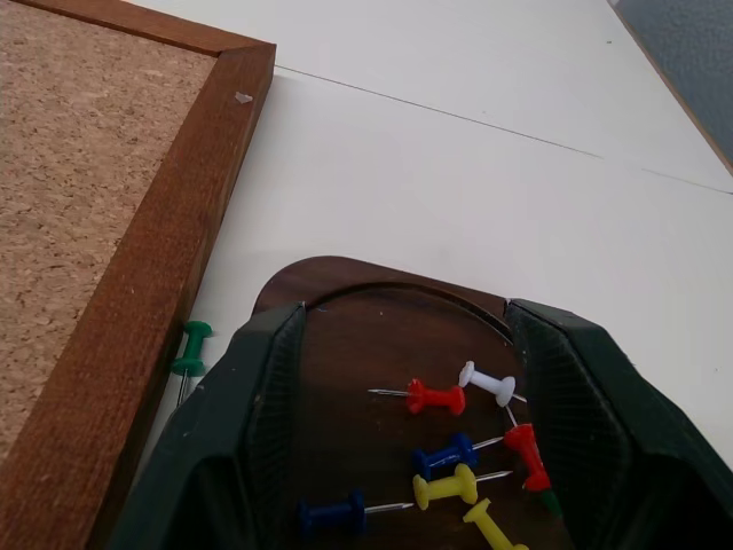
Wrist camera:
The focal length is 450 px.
1. How far from the camera would you say the surface at column 558, row 133 is?
approximately 23.1 cm
2. What's the 3D distance the surface at column 49, row 355 to the surface at column 502, row 123?
approximately 20.7 cm
3. Say whether the surface at column 49, row 355 sits closer to the lens than the pushpins seen at column 458, row 441 does.
yes
4. Compare the depth of the surface at column 502, row 123 and the surface at column 336, row 191; which is closer to the camera?
the surface at column 336, row 191
5. In this picture, how far from the camera is the surface at column 110, row 173?
approximately 12.3 cm
6. What's the camera's distance to the surface at column 684, row 26?
approximately 46.0 cm
7. Tell me the distance from the viewpoint to the surface at column 37, row 482.
approximately 7.7 cm
8. how far is it the pushpins seen at column 458, row 441 to the surface at column 684, row 26
approximately 55.1 cm
